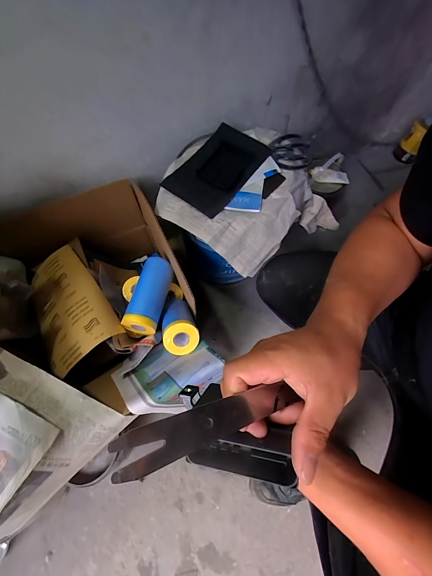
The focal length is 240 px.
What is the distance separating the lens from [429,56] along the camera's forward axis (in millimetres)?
791

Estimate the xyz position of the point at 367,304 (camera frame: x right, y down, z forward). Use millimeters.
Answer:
(143, 16, 231)

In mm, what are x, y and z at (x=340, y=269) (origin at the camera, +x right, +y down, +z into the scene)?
(142, -20, 278)

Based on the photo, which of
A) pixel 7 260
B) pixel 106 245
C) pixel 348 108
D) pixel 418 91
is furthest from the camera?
pixel 418 91

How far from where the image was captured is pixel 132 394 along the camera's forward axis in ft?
1.43

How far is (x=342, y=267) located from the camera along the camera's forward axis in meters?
0.28

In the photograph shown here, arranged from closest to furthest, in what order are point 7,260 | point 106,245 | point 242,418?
point 242,418, point 7,260, point 106,245

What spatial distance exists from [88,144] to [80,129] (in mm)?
36

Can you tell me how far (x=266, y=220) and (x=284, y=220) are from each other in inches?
1.63

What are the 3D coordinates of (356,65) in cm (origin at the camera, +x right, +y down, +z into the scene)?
(37.6, -59.4, 66.2)

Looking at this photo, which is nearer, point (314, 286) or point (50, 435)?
point (50, 435)

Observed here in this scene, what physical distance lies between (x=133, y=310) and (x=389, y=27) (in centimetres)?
93.7

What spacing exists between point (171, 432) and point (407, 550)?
244mm

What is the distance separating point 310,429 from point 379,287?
0.16 m

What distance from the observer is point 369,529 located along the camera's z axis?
219 millimetres

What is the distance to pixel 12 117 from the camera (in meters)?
0.41

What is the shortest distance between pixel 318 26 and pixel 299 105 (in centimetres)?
26.2

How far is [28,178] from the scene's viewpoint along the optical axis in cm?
48.2

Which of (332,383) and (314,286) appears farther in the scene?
(314,286)

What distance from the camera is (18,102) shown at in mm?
400

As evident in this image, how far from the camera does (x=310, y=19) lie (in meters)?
0.44

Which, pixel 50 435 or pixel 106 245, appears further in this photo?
pixel 106 245

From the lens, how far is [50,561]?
551 mm
